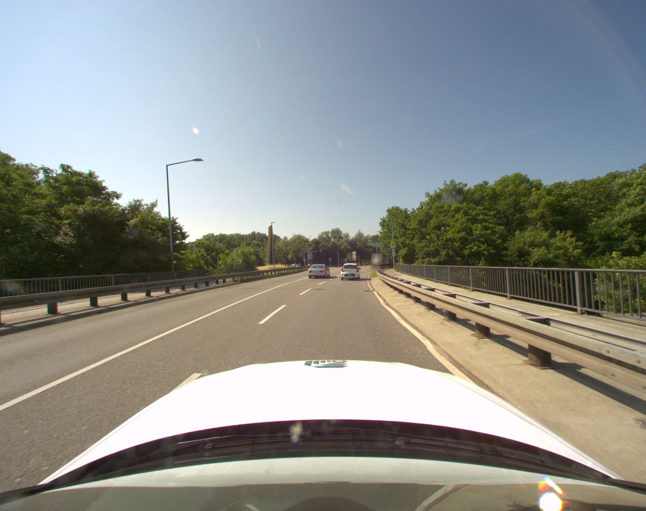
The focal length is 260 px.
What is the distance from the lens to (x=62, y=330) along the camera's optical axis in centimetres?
623

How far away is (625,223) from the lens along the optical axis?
41.8 metres

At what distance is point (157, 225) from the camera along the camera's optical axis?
803 inches

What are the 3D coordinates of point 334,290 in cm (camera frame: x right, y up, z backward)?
(62, -190, -1399)

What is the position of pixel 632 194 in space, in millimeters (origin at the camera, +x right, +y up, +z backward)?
(46996, 9063, -39853)

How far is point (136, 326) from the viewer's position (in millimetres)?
6400

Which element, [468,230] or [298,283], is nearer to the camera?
[298,283]

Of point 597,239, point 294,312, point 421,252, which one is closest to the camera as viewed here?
point 294,312

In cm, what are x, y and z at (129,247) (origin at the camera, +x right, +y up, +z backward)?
(-1257, 46, -1688)

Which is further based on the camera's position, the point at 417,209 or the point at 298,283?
the point at 417,209

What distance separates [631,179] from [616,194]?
8.40 feet

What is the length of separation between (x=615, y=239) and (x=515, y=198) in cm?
1492

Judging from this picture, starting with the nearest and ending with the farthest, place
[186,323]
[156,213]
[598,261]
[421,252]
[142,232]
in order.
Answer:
1. [186,323]
2. [142,232]
3. [156,213]
4. [421,252]
5. [598,261]

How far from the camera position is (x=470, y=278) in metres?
10.5

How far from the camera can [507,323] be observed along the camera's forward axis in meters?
3.61

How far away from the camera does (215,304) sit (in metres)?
9.82

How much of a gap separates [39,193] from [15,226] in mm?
2862

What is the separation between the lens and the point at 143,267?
19897 mm

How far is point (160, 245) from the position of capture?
60.9 ft

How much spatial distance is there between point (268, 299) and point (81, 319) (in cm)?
575

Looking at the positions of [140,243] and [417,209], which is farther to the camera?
[417,209]

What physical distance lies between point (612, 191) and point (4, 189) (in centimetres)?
7330

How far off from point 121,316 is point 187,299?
3.50 meters
